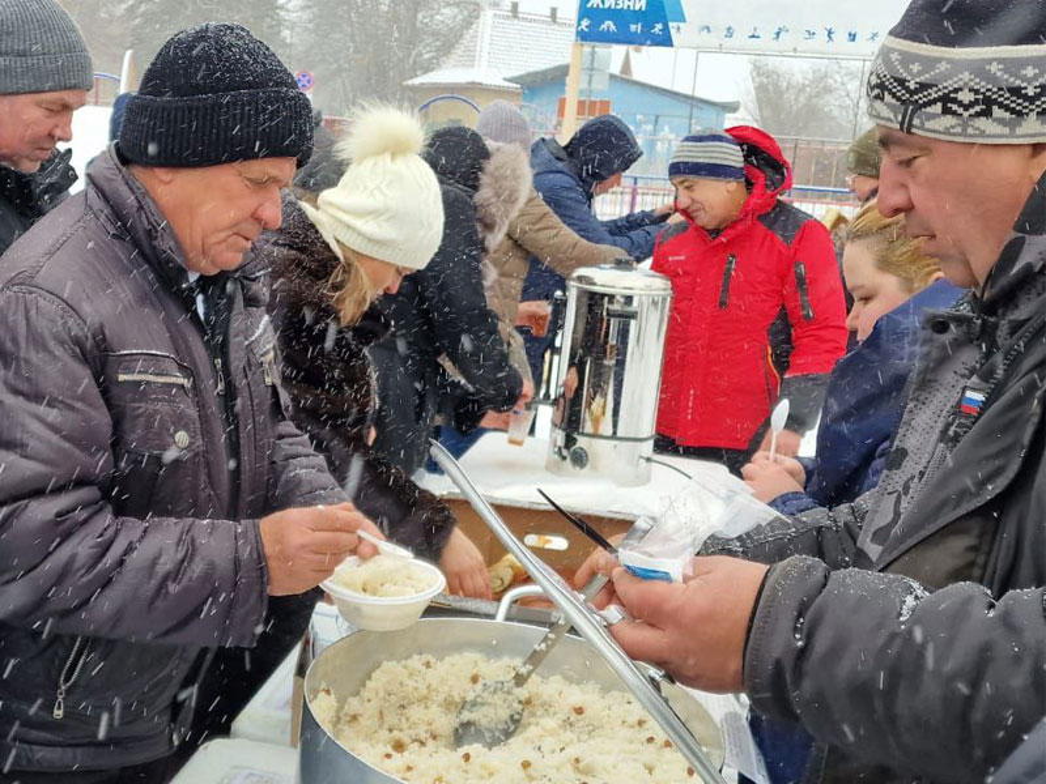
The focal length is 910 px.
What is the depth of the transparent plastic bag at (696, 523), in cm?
141.0
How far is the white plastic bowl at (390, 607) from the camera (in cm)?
160.4
